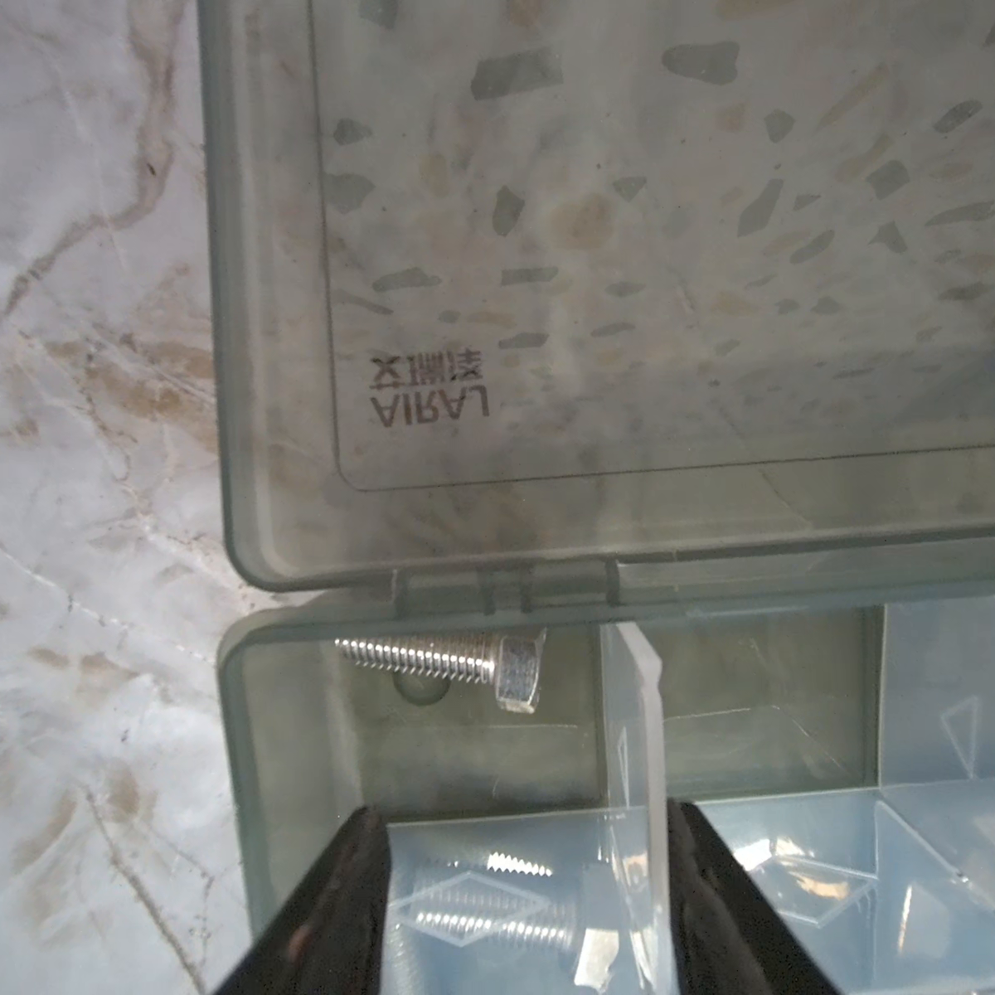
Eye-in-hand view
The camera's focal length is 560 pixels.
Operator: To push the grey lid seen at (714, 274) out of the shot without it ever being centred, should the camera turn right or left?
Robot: left
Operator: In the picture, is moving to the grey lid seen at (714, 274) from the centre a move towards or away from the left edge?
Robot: away from
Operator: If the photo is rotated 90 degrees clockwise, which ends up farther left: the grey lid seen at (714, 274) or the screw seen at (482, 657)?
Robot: the screw
